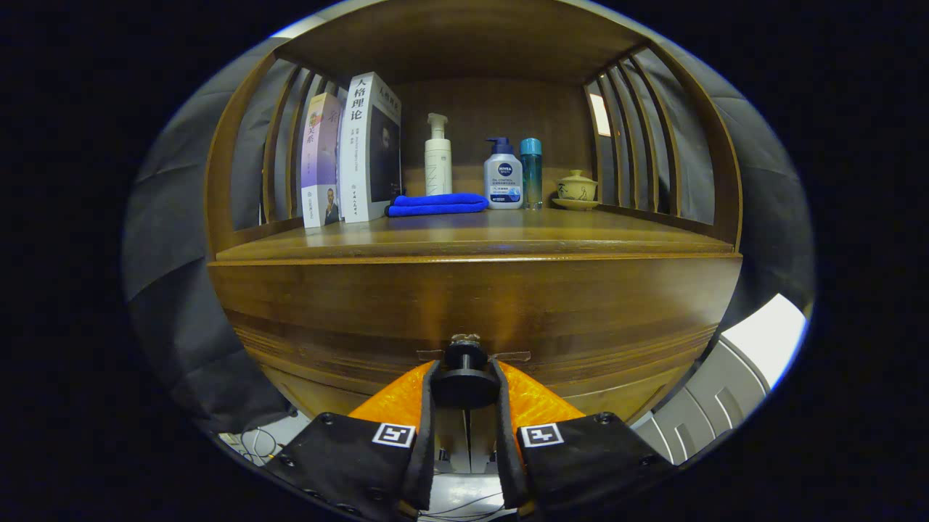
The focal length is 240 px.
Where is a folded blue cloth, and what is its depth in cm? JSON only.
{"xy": [437, 204], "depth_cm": 31.0}
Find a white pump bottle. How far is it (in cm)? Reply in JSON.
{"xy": [438, 156], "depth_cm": 32.8}
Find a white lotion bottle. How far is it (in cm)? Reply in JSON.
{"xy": [503, 177], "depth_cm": 33.8}
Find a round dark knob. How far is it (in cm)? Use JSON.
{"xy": [464, 384], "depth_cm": 11.1}
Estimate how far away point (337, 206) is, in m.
0.290
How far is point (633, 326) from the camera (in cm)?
14.7
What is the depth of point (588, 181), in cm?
35.6
